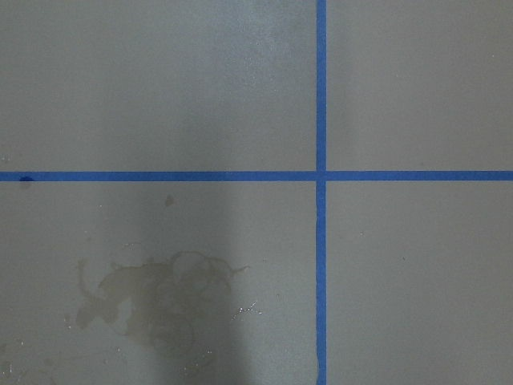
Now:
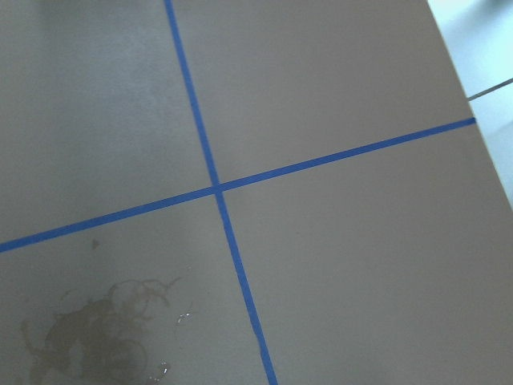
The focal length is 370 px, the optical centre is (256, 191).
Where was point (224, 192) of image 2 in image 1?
[327, 183]
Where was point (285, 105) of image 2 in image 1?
[441, 88]
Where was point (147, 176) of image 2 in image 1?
[243, 139]
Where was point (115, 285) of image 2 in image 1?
[180, 253]
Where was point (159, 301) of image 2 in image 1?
[222, 284]
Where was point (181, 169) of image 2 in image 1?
[285, 140]
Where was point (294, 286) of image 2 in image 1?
[379, 318]
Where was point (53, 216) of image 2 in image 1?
[132, 158]
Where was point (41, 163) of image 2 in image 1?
[132, 93]
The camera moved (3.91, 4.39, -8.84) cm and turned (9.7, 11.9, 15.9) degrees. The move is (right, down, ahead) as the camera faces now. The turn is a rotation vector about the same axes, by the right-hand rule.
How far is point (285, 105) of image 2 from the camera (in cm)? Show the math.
In image 1: (441, 88)
Lens distortion: small
Without the rotation = (441, 88) rotated by (-9.7, -11.9, -15.9) degrees = (326, 126)
Disparity in x = 326 - 285 = 41 px
Pixels from centre = 326 - 256 = 70 px
Depth = (focal length · move right - pixels from centre · move ahead) / disparity = (370 · 3.91 - 70 · (-8.84)) / 41 = (1446.7 - (-618.8)) / 41 = 2065.5 / 41 = 50.4 cm
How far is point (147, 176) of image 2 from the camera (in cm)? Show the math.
In image 1: (243, 139)
Lens distortion: small
Without the rotation = (243, 139) rotated by (-9.7, -11.9, -15.9) degrees = (160, 217)
Disparity in y = 217 - 176 = 41 px
Pixels from centre = 217 - 191 = 26 px
Depth = (focal length · move down - pixels from centre · move ahead) / disparity = (370 · 4.39 - 26 · (-8.84)) / 41 = (1624.3 - (-229.84)) / 41 = 1854.14 / 41 = 45.2 cm
